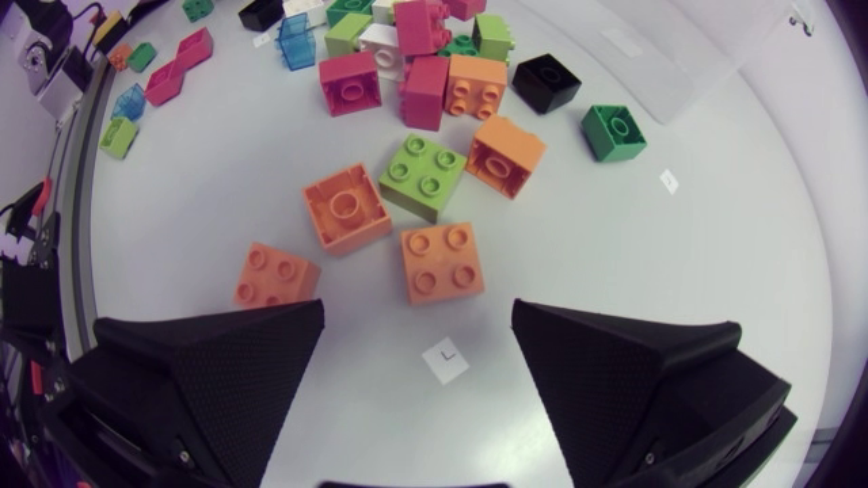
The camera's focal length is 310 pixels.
Q: If you crop this photo a little at a time from the bottom edge, which of the orange brick @ (441,262) or the light green brick @ (423,172) gets cut off first?
A: the orange brick
Q: If you slide a card upward over the picture from the bottom, which of the light green brick @ (423,172) or the orange brick @ (441,262) disappears later?
A: the light green brick
